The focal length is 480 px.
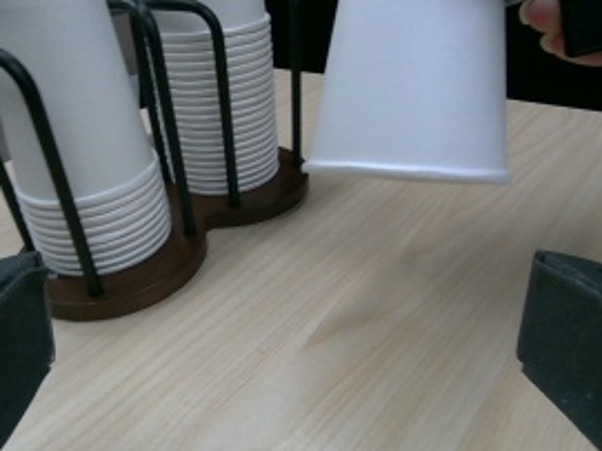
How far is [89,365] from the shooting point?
20.2 centimetres

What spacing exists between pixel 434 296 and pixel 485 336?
3.0cm

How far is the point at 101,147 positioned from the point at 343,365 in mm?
143

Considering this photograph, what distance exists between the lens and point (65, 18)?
0.185 meters

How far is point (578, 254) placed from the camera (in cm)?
26.6

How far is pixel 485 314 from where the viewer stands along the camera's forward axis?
0.228 m

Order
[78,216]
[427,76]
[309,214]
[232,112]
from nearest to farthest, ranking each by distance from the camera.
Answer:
[427,76] → [78,216] → [232,112] → [309,214]

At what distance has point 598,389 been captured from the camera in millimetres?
77

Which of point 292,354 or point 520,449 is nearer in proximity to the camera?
point 520,449

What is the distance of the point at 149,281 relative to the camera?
0.763ft

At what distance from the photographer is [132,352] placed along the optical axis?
20.8cm

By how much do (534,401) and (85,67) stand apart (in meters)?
0.222

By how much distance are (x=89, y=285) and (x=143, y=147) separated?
7.2cm

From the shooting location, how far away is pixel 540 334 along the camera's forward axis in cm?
8.7

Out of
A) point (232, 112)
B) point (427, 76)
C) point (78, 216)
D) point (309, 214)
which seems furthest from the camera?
point (309, 214)

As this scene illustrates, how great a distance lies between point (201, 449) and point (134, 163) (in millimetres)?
132

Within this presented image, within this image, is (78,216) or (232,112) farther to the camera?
(232,112)

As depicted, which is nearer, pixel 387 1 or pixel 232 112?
pixel 387 1

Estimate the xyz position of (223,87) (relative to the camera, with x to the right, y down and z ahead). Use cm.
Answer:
(-4.1, -7.2, 25.1)

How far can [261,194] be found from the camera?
30.3 cm

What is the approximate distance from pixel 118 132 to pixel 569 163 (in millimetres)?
302

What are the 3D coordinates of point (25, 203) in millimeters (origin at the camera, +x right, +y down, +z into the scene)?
(-133, -11, 219)

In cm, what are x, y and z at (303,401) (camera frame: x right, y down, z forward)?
(0.0, 6.8, 18.8)
